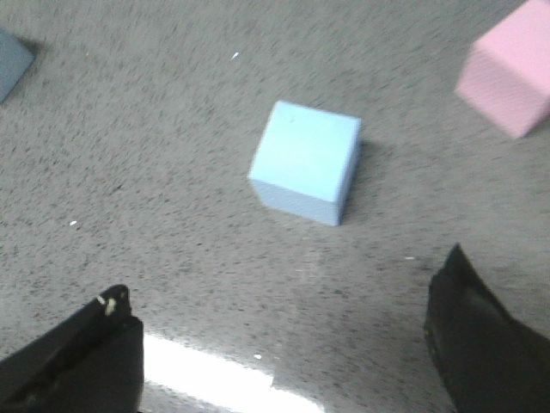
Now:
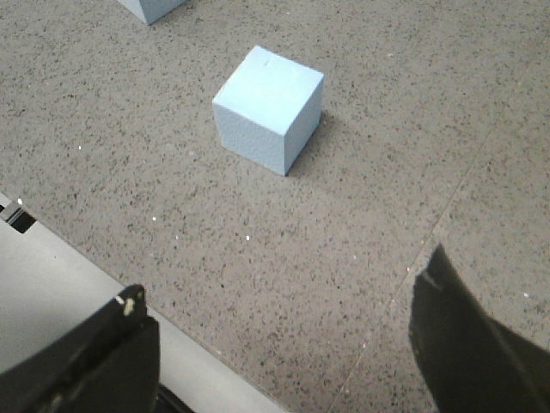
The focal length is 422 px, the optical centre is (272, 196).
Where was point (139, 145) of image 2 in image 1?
[22, 232]
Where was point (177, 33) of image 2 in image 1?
[29, 104]
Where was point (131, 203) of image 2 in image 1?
[29, 293]
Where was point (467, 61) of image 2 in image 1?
[310, 36]
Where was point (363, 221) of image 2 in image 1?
[247, 236]
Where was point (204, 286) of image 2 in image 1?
hidden
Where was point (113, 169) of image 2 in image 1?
[4, 264]
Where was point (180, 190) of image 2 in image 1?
[70, 265]
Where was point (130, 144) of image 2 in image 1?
[13, 235]
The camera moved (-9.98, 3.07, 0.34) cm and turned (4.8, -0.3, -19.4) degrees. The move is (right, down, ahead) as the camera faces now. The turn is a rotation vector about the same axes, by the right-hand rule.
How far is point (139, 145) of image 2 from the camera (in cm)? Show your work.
In image 1: (22, 232)
Lens distortion: small
Corrected for the turn = (22, 232) rotated by (-4.8, 0.3, 19.4) degrees = (21, 182)
Shift in x = 21 - 139 = -118 px
Pixels from centre = 21 - 272 = -251 px
Depth = (focal length * move right - pixels from centre * move ahead) / shift = (422 * (-9.98) - (-251) * 0.34) / (-118) = (-4211.56 - (-85.34)) / (-118) = -4126.22 / (-118) = 35.0 cm
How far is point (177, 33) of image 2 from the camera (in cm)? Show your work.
In image 1: (29, 104)
Lens distortion: small
Corrected for the turn = (29, 104) rotated by (-4.8, 0.3, 19.4) degrees = (75, 67)
Shift in x = 75 - 177 = -102 px
Pixels from centre = 75 - 272 = -197 px
Depth = (focal length * move right - pixels from centre * move ahead) / shift = (422 * (-9.98) - (-197) * 0.34) / (-102) = (-4211.56 - (-66.98)) / (-102) = -4144.58 / (-102) = 40.6 cm
